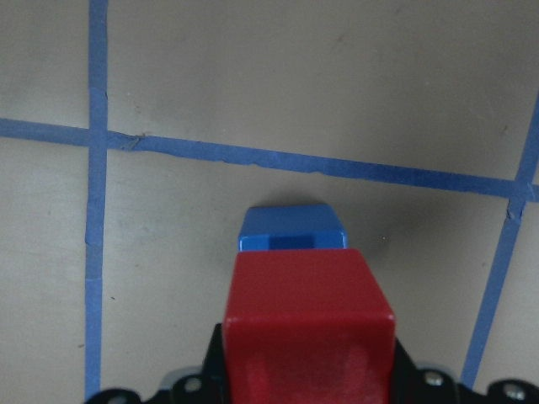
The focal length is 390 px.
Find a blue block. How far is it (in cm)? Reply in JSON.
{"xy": [290, 229], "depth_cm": 18.2}
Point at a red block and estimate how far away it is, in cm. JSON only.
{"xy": [306, 311], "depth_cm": 11.5}
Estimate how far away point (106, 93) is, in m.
0.209
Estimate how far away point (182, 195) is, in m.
0.222
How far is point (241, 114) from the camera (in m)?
0.211
